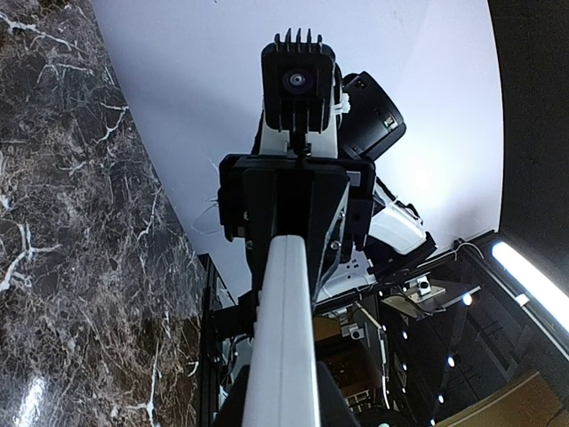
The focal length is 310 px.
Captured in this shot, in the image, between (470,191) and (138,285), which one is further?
(470,191)

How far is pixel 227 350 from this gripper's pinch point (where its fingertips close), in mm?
575

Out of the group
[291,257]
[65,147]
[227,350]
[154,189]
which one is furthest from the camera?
[227,350]

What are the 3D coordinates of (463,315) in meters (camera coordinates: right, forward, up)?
(2.623, 3.588, -1.413)

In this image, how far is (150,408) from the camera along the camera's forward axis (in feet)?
0.928

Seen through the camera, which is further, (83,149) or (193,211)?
(193,211)

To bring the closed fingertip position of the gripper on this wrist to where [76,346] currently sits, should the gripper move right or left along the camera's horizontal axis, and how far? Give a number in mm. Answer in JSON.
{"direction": "left", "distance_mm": 184}

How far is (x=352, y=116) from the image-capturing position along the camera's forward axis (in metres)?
0.239

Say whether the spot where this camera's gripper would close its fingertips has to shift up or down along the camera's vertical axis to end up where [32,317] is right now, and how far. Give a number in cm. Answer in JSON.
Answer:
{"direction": "down", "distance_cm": 2.8}

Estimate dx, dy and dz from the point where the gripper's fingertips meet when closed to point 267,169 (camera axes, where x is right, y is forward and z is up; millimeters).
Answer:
(-8, 86, 81)

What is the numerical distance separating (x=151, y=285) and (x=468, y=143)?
0.837 metres

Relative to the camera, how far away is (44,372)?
6.59 inches

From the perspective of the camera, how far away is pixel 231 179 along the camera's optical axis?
19.9 cm

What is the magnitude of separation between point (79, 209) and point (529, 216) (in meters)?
2.935

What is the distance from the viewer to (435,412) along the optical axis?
13.463 ft

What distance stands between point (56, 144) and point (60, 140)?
0.011m

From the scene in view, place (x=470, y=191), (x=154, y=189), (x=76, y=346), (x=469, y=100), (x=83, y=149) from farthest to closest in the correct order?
(x=470, y=191)
(x=469, y=100)
(x=154, y=189)
(x=83, y=149)
(x=76, y=346)

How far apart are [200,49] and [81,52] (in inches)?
9.98

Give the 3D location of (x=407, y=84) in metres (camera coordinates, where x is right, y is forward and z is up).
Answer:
(0.309, 0.634, 0.310)

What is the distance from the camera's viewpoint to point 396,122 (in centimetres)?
24.0

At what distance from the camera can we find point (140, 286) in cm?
37.9

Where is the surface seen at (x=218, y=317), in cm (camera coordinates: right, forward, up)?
(-11.8, 58.2, -20.5)

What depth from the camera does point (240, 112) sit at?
2.026 feet

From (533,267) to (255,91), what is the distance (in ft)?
2.638

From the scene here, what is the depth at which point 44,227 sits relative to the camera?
0.751ft

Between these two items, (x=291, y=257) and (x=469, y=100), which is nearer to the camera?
(x=291, y=257)

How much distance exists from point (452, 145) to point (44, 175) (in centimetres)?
86.4
